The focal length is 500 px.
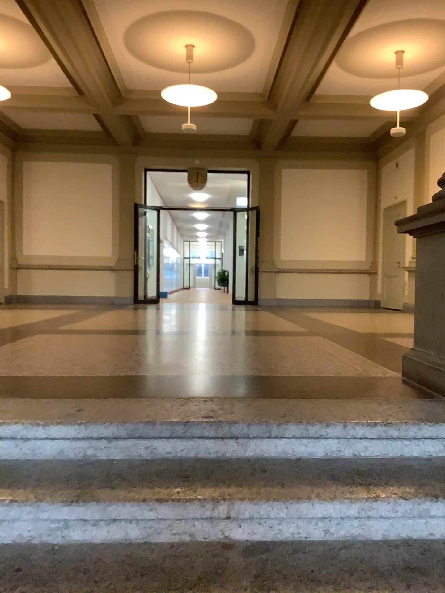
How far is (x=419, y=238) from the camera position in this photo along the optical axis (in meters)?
2.56

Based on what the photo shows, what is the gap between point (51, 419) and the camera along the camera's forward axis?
193 centimetres

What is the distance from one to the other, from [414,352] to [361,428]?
32.7 inches

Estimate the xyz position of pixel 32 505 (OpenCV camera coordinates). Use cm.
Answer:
(-61, 69, 159)

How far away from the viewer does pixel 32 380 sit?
2600 millimetres

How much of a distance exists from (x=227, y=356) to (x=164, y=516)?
1769 mm

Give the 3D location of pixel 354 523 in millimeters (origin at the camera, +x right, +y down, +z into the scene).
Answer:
(439, 771, 1635)

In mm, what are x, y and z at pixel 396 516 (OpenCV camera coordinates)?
(577, 748, 1635)

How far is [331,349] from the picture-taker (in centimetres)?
362

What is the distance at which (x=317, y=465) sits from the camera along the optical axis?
186 centimetres

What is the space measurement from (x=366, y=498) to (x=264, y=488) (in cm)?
34

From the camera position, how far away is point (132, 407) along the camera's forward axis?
208 centimetres

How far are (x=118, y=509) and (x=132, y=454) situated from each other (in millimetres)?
326

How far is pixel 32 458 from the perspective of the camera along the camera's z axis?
6.14 ft

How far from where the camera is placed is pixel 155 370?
2875 millimetres

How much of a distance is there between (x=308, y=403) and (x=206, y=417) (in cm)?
49

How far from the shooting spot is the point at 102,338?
4.04 m

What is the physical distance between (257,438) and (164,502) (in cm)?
49
